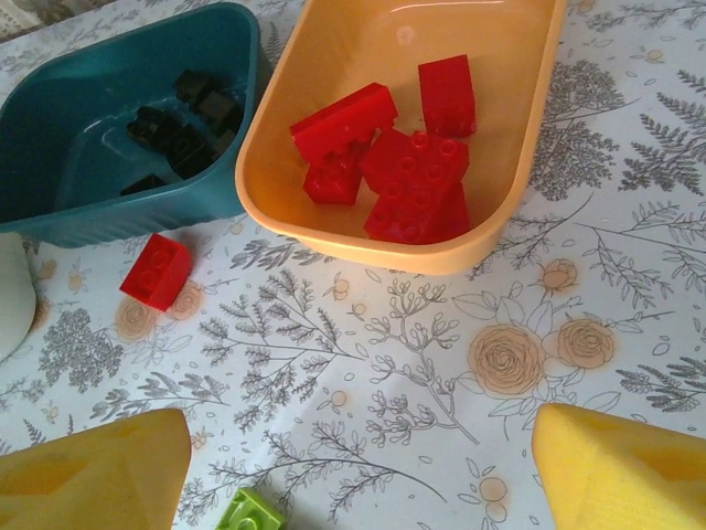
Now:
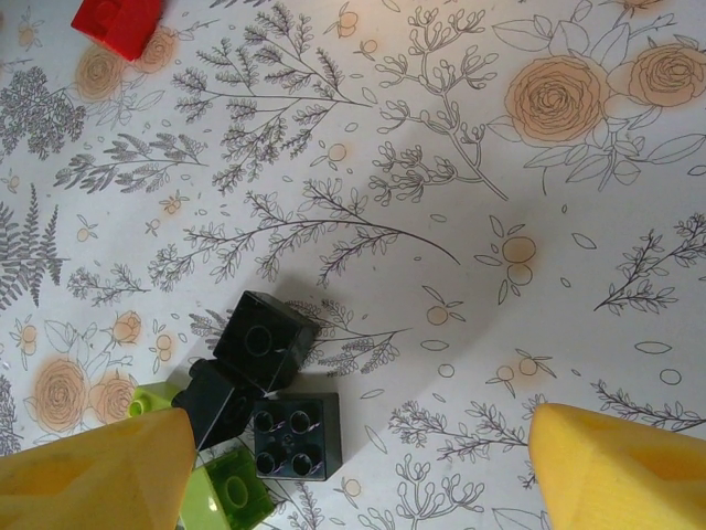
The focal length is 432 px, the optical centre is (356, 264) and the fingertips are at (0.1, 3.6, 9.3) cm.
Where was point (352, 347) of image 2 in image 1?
out of view
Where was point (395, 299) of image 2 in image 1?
out of view
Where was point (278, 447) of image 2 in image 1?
out of view
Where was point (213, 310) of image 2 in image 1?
out of view
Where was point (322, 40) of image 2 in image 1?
[322, 301]
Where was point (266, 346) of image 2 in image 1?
out of view
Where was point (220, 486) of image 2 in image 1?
out of view
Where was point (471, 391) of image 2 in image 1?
out of view
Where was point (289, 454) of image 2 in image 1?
out of view
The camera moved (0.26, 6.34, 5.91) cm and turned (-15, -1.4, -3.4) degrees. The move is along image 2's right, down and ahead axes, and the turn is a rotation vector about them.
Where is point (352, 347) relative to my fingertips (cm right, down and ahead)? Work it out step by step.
Match in image 1: out of view, so can't triangulate
Estimated depth ≈ 19.0 cm
Right of the camera = (x - centre x) × depth / focal length = (352 - 356) × 19.0 / 432 = -0.2 cm
Down from the camera = (y - centre y) × depth / focal length = (347 - 264) × 19.0 / 432 = 3.7 cm
From the fingertips = (right, down, depth) - fingertips = (-0.2, 3.7, 19.0) - (0.1, 3.6, 9.3) = (-0.3, 0.1, 9.7) cm
Would closing now pinch that exact spot? no
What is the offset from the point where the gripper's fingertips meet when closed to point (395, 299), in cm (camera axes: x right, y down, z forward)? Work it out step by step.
Match in image 1: out of view, so can't triangulate
Estimated depth ≈ 18.7 cm
Right of the camera = (x - centre x) × depth / focal length = (395 - 356) × 18.7 / 432 = 1.7 cm
Down from the camera = (y - centre y) × depth / focal length = (299 - 264) × 18.7 / 432 = 1.5 cm
From the fingertips = (right, down, depth) - fingertips = (1.7, 1.5, 18.7) - (0.1, 3.6, 9.3) = (1.6, -2.1, 9.4) cm
Would closing now pinch that exact spot? no
